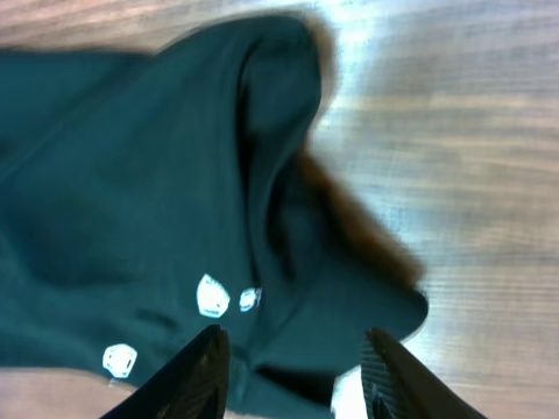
Is the gripper's aim off the white tag at (212, 297) by no more than 0.03 meters? no
Relative to the hand, does the garment at (122, 201) fall on the left or right? left
How far should I advance the hand so its fingertips are level with the garment at (122, 201) in m? 0.118 meters
depth from camera for the white tag at (212, 297)
In m, please. 0.210 meters
